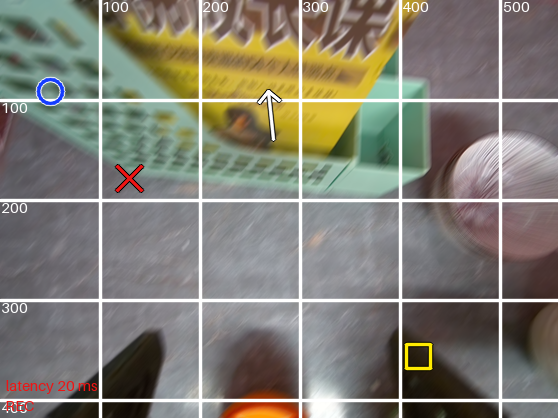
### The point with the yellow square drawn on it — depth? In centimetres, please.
~7.8 cm

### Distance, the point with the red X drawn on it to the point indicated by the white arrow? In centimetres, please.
~22.6 cm

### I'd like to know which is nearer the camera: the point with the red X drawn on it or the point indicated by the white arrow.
the point indicated by the white arrow

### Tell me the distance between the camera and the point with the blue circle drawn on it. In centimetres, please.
~14.2 cm

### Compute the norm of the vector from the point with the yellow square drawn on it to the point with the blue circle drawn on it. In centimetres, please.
~22.8 cm

